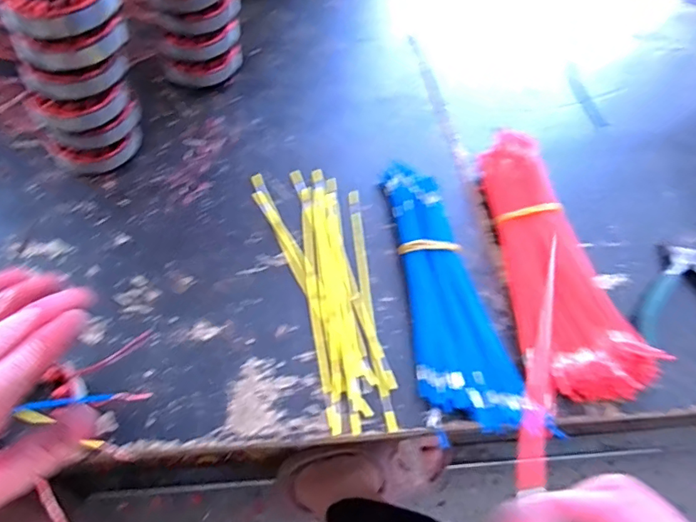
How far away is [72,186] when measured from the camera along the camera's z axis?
0.47 m

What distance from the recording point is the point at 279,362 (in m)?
0.41

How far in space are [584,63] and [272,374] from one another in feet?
1.81

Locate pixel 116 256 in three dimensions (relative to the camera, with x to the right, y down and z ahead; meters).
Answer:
(-0.219, -0.005, 0.433)

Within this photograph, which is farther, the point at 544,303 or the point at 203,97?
the point at 203,97

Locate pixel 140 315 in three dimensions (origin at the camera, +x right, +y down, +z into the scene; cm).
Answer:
(-18.3, 4.7, 40.9)

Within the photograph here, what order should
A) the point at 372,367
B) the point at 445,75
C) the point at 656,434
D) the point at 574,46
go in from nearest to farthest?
the point at 372,367 < the point at 445,75 < the point at 574,46 < the point at 656,434

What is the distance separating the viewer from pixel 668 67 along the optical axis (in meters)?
0.66

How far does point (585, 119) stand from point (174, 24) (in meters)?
0.47

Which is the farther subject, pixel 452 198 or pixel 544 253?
pixel 452 198

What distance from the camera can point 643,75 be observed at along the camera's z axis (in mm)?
644

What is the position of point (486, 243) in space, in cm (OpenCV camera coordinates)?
(12.8, -1.9, 49.1)

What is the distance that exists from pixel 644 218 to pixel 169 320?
0.47m

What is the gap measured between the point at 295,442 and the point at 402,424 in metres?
0.08

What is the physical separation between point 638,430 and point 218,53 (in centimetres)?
84.4

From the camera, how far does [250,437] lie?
37.3cm

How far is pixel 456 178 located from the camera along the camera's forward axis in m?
0.52

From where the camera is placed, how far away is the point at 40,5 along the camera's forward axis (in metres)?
0.33

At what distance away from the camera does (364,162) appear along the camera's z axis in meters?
0.52

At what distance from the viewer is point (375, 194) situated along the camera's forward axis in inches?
19.84

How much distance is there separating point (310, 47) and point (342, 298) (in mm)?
353

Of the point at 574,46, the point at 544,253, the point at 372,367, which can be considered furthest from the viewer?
the point at 574,46

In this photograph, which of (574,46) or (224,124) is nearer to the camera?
(224,124)
